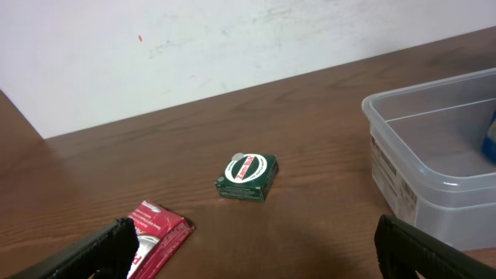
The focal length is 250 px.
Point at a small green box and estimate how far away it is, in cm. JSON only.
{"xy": [243, 183], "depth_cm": 30.9}
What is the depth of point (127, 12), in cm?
51.0
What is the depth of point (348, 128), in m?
0.391
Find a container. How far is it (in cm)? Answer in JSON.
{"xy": [439, 178], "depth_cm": 17.0}
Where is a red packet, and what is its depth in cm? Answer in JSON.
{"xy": [164, 229], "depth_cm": 26.9}
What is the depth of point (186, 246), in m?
0.286
